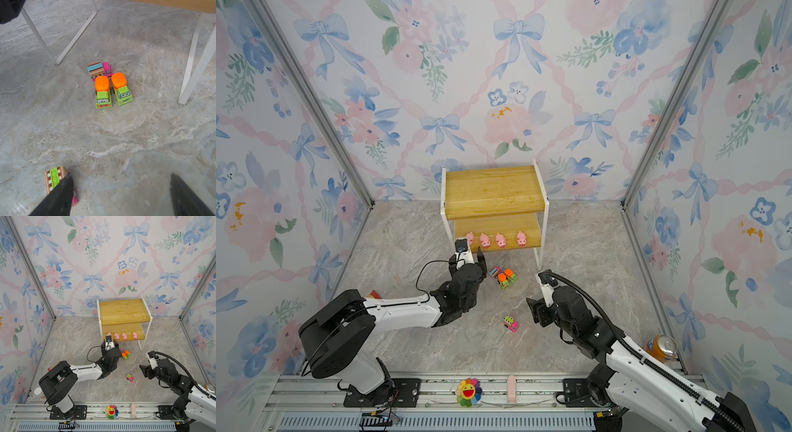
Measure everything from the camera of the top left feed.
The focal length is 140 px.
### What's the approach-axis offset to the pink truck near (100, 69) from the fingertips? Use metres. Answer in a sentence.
Projected onto the approach axis, the distance from the fingertips to the pink truck near (100, 69) comes to 0.21 m.

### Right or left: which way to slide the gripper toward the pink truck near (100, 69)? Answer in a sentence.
To line up with the pink truck near (100, 69), the gripper must shift left.

